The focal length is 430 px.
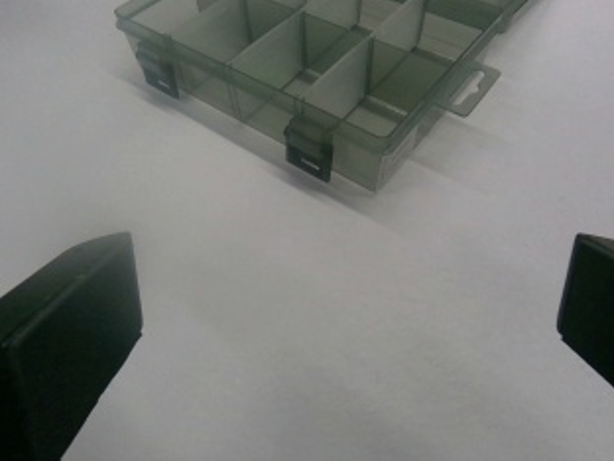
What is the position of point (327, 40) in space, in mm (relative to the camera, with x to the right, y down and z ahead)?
(12, -112, 252)

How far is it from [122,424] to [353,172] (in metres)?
0.152

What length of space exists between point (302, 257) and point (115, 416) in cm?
10.4

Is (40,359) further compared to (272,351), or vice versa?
(272,351)

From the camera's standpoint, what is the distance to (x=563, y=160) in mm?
231

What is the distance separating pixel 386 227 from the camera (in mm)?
214

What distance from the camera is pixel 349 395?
0.564ft

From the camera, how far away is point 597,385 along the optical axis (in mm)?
169

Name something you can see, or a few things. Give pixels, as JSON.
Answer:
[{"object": "box", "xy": [323, 60]}]

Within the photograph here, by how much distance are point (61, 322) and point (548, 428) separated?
171 millimetres

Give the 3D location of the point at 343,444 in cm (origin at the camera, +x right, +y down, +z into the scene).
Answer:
(1.4, 8.1, 16.2)

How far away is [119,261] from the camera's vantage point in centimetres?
8.1

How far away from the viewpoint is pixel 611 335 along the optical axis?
79 millimetres

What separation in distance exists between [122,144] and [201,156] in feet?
0.169

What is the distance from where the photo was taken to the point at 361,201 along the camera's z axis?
22.3cm

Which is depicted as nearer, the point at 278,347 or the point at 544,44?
the point at 278,347

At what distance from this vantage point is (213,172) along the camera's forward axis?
24.0 centimetres

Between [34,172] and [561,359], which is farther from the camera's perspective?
[34,172]
